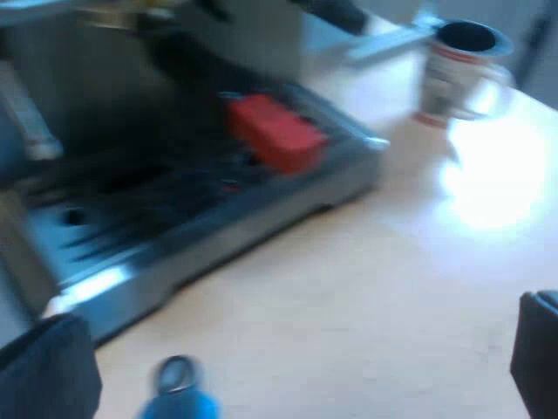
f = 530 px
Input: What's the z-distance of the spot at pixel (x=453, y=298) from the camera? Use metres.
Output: 0.423 metres.
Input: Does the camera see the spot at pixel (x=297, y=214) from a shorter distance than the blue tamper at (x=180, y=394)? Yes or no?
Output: No
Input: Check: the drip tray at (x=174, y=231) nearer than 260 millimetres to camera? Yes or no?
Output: No
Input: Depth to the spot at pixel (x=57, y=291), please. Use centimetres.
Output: I'd say 32.6 centimetres.
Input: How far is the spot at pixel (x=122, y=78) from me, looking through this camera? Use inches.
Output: It's about 16.1 inches away.
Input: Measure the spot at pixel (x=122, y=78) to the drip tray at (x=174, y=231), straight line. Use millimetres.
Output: I get 131 millimetres.
